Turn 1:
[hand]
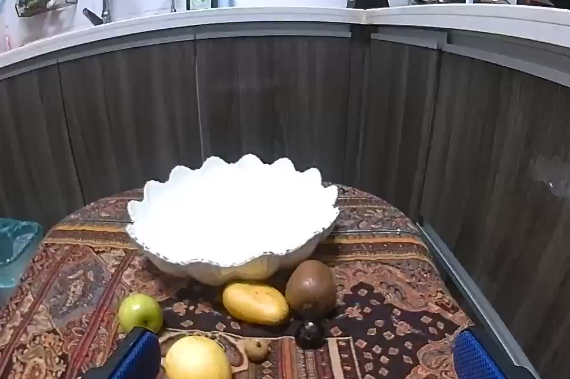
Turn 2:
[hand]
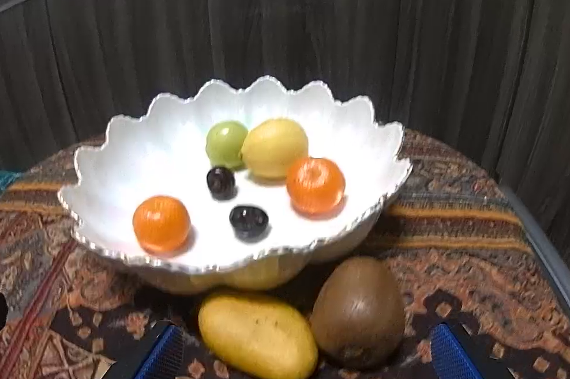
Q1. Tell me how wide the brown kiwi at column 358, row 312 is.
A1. Best guess: 0.051 m.

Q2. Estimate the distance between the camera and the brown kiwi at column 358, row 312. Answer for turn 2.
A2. Around 0.174 m.

